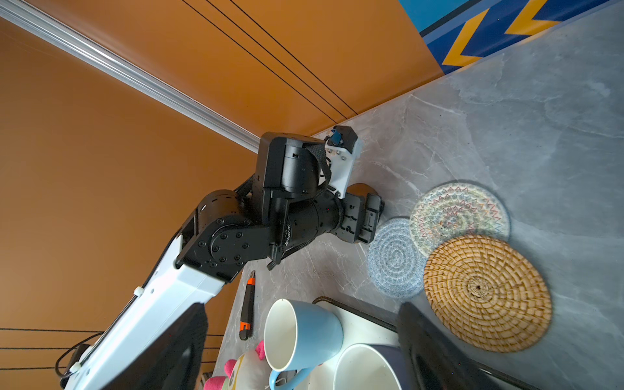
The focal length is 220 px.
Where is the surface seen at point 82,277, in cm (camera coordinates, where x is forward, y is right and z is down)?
(54.6, -55.6, 20.7)

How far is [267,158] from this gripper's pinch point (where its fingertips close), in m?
0.148

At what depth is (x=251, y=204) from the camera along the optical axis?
262 mm

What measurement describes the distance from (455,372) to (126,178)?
782 mm

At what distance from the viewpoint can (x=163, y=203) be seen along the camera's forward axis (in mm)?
663

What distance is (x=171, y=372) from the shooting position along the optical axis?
0.236 feet

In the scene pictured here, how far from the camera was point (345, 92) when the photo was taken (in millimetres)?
502

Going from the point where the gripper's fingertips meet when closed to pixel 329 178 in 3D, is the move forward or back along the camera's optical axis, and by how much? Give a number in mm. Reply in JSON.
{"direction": "forward", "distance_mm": 162}

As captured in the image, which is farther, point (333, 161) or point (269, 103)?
point (269, 103)

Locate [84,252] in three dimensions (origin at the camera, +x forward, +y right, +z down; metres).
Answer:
(0.552, -0.559, 0.151)

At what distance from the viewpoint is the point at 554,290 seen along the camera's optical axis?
0.203 meters

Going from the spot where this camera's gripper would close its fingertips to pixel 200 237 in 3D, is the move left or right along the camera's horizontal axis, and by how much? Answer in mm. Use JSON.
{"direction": "left", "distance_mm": 92}

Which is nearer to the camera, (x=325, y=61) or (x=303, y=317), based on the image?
(x=303, y=317)

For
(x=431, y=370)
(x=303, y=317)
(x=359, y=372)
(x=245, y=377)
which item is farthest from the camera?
(x=245, y=377)

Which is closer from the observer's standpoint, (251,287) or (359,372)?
(359,372)

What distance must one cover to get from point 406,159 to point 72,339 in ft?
2.775

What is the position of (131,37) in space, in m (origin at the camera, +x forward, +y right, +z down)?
(0.519, -0.411, -0.337)

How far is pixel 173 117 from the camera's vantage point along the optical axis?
69.9cm

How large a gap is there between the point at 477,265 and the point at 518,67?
25.3 centimetres

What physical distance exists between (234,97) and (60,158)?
450 mm

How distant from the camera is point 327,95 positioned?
0.527 metres

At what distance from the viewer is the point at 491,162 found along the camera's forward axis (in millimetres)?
276

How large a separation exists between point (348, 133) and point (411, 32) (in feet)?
0.663

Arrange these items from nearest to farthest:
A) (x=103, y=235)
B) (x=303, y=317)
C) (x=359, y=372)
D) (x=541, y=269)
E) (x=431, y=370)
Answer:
(x=431, y=370) < (x=541, y=269) < (x=359, y=372) < (x=303, y=317) < (x=103, y=235)

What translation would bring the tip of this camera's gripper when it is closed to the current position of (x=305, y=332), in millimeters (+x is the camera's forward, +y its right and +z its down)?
(202, 3, 132)

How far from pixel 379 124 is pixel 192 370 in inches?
18.28

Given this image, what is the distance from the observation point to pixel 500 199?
0.255 m
